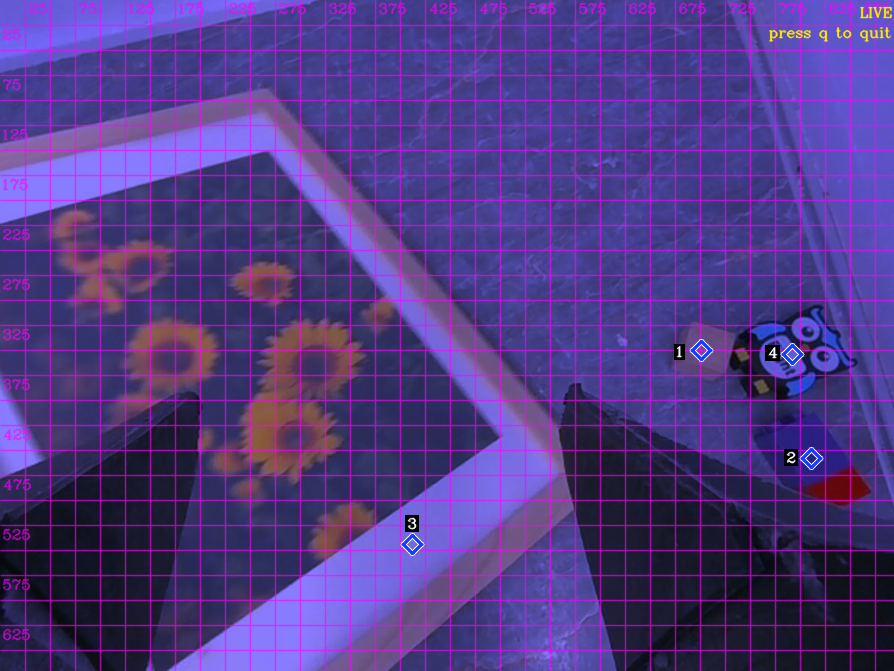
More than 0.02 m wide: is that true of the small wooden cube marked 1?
yes

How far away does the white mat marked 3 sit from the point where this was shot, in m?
0.410

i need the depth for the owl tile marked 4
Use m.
0.433

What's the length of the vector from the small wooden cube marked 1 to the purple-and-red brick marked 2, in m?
0.094

